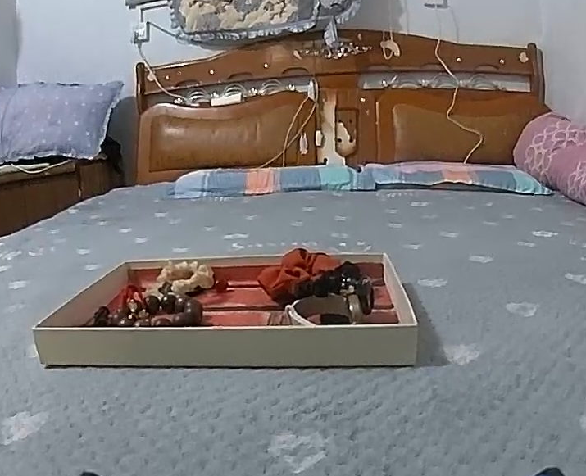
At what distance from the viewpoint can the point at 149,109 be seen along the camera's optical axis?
2.176m

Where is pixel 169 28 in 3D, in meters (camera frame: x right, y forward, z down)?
(-0.577, 2.185, -0.999)

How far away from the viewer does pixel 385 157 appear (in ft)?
6.606

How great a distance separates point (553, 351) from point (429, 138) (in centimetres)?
169.6

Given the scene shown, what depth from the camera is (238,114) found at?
2084 mm

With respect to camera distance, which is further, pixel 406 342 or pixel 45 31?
pixel 45 31

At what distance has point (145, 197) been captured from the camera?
5.660 ft

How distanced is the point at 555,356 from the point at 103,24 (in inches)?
96.75

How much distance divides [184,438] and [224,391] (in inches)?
2.49

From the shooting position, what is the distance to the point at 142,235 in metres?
1.032

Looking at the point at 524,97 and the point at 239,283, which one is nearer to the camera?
the point at 239,283

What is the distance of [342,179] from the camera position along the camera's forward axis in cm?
165.4

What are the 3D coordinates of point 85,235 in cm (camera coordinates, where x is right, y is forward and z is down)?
(-46.5, 107.4, -1.8)

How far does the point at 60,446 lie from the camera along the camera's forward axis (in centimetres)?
28.1

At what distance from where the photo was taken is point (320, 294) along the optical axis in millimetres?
448

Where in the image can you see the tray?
(226, 353)

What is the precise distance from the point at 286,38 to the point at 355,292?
192.4 cm

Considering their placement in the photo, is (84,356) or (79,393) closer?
(79,393)
